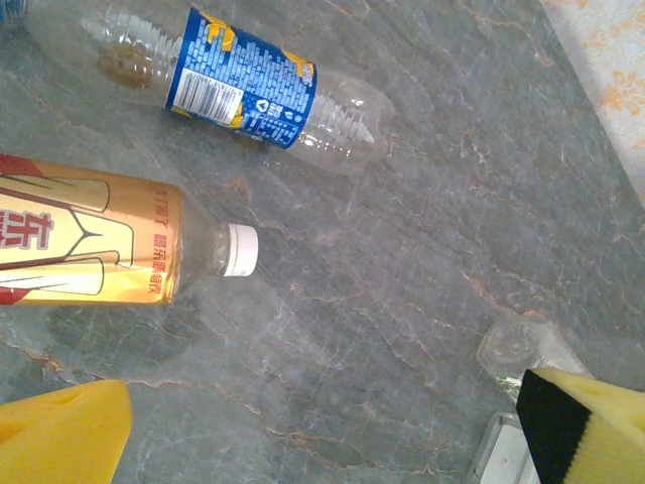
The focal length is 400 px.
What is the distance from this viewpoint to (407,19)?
355 millimetres

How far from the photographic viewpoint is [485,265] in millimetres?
376

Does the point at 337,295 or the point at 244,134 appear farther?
the point at 337,295

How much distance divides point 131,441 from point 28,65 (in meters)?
0.221

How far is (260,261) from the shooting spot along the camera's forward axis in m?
0.273

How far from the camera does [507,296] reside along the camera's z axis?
388 millimetres

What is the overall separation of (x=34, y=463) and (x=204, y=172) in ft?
0.696

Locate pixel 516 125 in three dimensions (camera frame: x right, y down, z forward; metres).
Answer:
(0.210, -0.124, 0.415)

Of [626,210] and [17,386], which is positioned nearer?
[17,386]

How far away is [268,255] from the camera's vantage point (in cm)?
27.6

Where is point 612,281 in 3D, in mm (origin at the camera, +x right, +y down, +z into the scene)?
(360, 47, 479)

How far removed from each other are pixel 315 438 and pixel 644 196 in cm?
53.6

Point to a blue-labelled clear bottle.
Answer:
(242,86)

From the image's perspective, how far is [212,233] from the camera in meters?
0.218

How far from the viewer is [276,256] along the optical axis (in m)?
0.279

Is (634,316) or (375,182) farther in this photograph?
(634,316)

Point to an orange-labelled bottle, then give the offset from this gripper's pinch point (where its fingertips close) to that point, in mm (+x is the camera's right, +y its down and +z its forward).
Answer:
(91, 242), offset (-99, -35, 77)

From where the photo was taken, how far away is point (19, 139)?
214 millimetres

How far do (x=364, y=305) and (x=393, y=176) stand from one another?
4.33 inches
